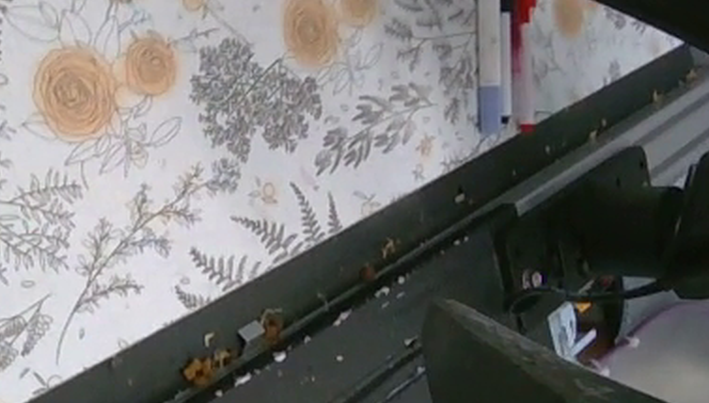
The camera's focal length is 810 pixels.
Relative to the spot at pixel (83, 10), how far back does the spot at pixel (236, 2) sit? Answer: 0.063m.
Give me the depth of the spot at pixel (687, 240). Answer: 0.526m.
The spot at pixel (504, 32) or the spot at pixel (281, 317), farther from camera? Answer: The spot at pixel (504, 32).
